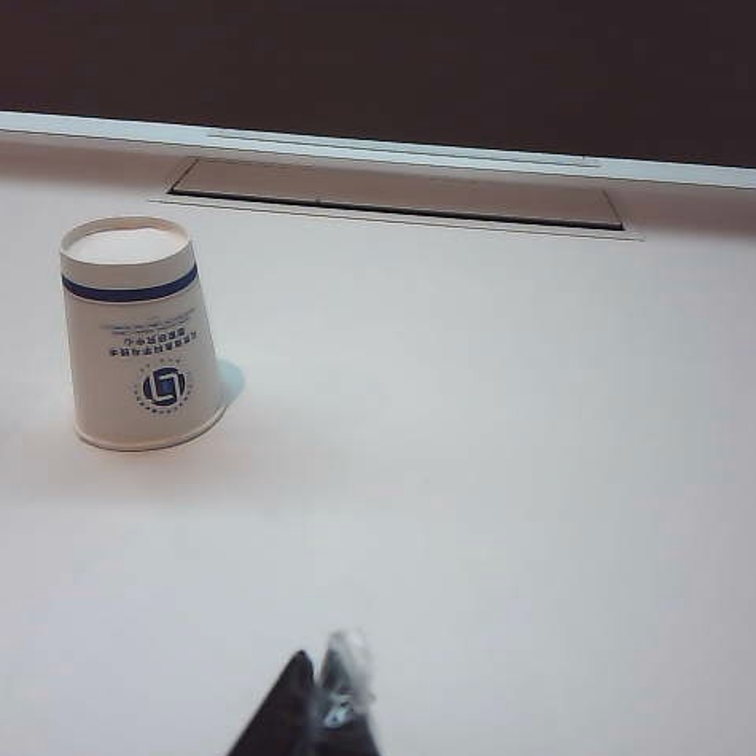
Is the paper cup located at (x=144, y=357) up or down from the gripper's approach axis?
Down.
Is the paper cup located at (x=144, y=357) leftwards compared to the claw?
yes
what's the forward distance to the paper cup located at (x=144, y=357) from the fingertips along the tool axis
Approximately 20.3 cm.
